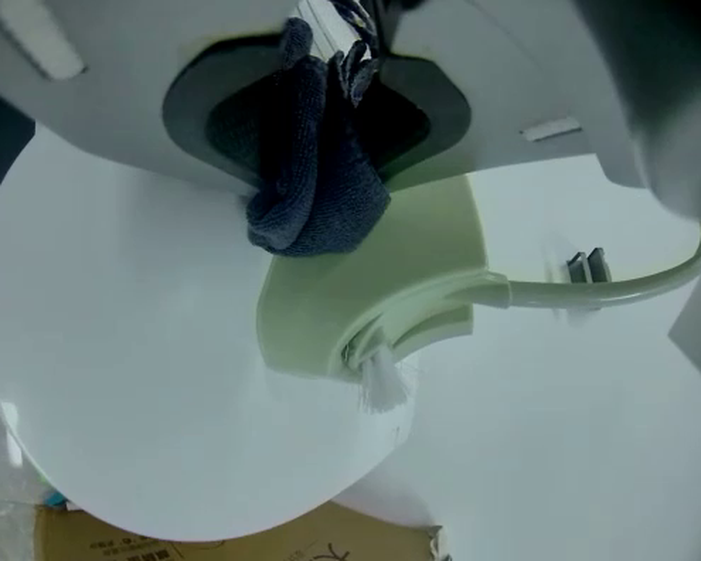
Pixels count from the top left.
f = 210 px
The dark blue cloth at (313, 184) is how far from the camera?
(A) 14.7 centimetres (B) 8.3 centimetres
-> (B)
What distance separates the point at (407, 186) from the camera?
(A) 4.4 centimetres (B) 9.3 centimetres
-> (B)
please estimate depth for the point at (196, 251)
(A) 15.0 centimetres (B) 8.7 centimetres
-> (B)
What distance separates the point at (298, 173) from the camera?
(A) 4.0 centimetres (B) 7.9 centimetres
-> (B)
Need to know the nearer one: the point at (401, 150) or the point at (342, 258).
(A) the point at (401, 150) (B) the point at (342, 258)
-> (A)
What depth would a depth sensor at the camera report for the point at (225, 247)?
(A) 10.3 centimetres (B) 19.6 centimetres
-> (A)
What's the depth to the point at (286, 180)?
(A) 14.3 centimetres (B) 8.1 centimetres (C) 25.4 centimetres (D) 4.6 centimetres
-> (B)
